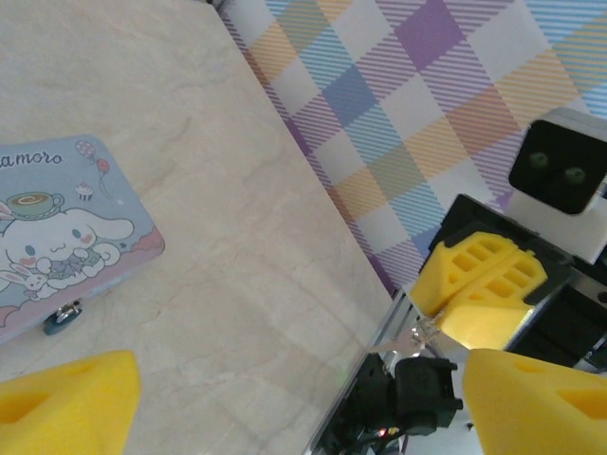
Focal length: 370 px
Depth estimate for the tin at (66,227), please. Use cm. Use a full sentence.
The range from the camera to the tin at (66,227) is 28.9cm.
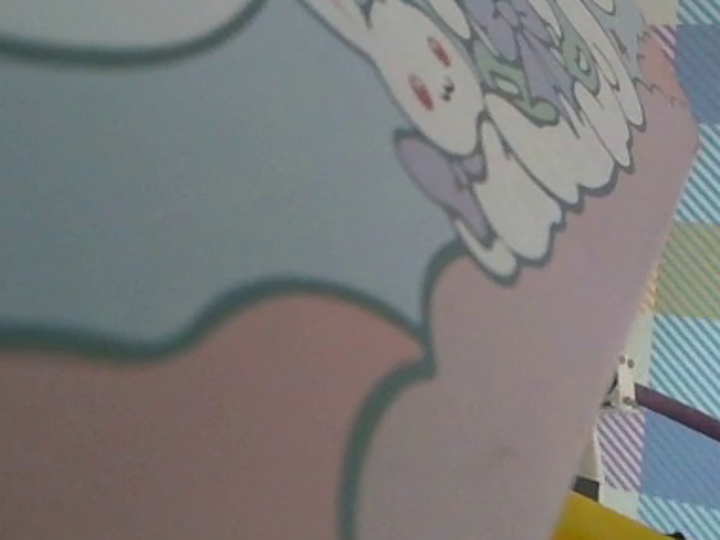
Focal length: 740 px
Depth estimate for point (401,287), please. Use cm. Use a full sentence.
The range from the camera to point (401,287) is 6.1cm.
